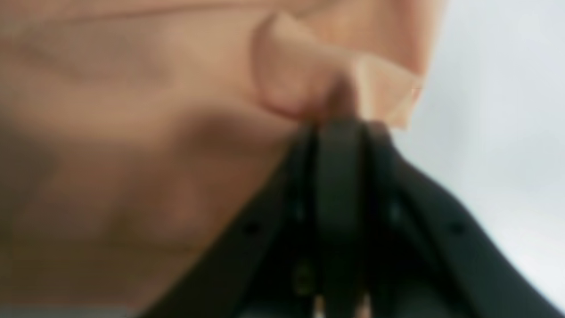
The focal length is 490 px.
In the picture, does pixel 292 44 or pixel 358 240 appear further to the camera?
pixel 292 44

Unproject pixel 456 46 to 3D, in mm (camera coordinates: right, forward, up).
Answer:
(63, 170, 40)

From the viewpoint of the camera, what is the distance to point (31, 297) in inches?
5.63

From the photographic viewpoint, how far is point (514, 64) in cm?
17.0

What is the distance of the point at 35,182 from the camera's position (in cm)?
13.7

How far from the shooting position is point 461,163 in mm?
168

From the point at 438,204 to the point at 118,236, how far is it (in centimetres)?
9.1

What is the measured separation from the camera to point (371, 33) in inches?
5.62

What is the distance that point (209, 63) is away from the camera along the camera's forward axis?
5.43 inches

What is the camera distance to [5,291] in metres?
0.143

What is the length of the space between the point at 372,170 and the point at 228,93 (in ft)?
0.192

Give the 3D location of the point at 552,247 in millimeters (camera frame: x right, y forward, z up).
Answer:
(99, 166, -32)

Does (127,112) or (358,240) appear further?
(127,112)

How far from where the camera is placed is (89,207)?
137 millimetres

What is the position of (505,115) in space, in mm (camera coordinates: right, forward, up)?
(81, 169, 16)

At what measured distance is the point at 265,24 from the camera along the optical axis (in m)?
0.140

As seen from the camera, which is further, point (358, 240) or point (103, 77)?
point (103, 77)

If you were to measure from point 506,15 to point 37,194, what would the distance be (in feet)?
0.528

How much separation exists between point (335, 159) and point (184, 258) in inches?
2.49

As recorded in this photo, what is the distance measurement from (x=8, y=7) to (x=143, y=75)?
0.040 meters

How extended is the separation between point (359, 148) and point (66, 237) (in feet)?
0.286
